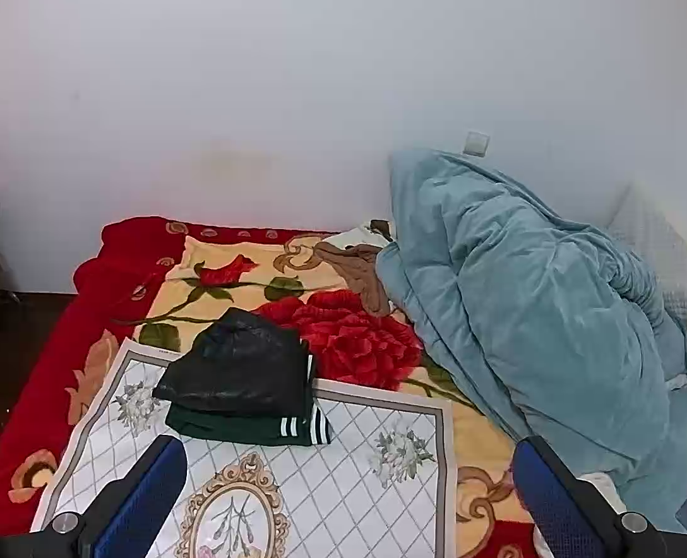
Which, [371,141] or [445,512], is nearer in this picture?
[445,512]

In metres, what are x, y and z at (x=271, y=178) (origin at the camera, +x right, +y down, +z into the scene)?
(-0.272, -0.387, 1.426)

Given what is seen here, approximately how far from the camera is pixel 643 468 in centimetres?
80.5

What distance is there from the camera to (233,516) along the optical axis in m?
0.758

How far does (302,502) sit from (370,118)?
3.999 feet

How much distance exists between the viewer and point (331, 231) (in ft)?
5.251

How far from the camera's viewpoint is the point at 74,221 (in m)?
1.453

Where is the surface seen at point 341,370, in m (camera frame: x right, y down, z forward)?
(-0.005, 0.275, 1.136)

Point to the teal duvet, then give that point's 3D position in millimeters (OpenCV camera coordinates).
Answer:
(530, 327), at (516, 127, 975)

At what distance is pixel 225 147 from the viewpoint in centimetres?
132.8

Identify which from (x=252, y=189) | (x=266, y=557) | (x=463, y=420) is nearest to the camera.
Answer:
(x=266, y=557)

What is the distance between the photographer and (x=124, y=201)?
1426 mm

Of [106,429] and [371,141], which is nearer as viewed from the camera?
[106,429]

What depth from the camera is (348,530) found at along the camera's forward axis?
0.762 meters

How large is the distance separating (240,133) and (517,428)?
4.396 feet

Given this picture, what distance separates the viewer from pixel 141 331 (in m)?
1.146

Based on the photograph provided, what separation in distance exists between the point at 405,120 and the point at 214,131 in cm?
68.7

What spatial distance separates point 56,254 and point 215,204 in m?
0.946
